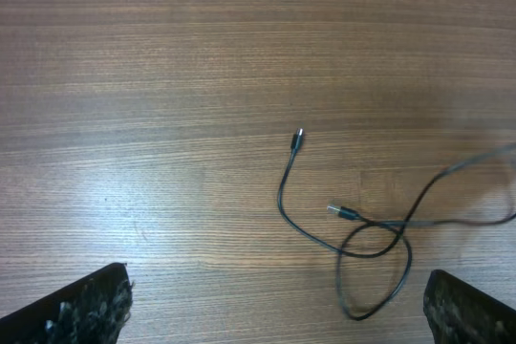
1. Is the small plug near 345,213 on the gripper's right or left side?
Right
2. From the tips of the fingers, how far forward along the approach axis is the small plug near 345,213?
19.8 cm
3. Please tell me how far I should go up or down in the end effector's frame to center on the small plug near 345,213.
Down by 10.6 cm
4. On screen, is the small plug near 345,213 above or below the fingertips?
Above
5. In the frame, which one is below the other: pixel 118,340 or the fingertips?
Pixel 118,340
